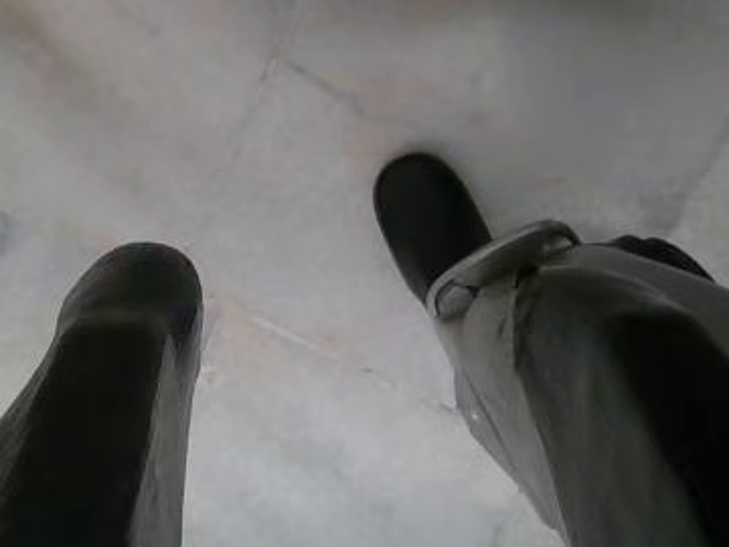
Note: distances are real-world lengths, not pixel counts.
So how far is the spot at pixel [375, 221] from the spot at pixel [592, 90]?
It comes to 18.7 cm.

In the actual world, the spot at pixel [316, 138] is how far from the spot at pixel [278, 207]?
Around 6.1 cm.

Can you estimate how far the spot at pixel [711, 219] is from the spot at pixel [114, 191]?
approx 45.7 cm

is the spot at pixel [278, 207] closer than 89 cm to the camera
yes

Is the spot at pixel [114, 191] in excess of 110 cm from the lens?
no

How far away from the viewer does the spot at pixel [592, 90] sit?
Roughly 61.0 cm from the viewpoint.

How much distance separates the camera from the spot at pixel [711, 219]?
Roughly 63.2 cm from the viewpoint.

